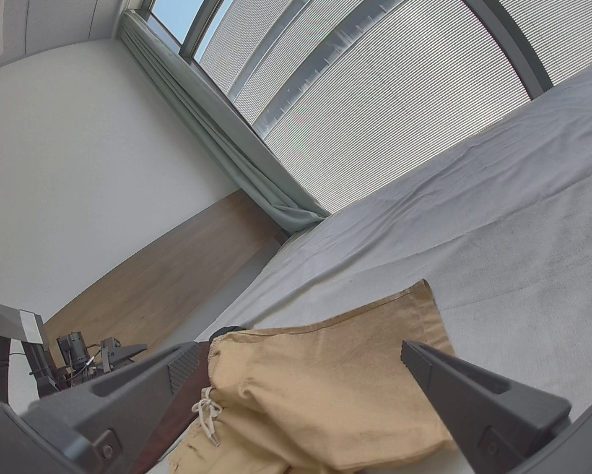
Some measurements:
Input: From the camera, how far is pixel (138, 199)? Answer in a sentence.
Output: Pixel (138, 199) sits about 100.0 centimetres away.
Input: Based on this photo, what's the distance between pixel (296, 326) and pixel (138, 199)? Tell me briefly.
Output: Somewhere around 108.9 centimetres.
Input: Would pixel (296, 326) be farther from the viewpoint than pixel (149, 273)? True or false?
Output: false
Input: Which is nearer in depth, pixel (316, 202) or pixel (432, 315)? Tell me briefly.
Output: Pixel (432, 315).
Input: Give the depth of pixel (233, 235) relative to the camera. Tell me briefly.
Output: Roughly 125.2 centimetres from the viewpoint.
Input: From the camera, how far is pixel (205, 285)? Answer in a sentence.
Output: I'd say 103.5 centimetres.
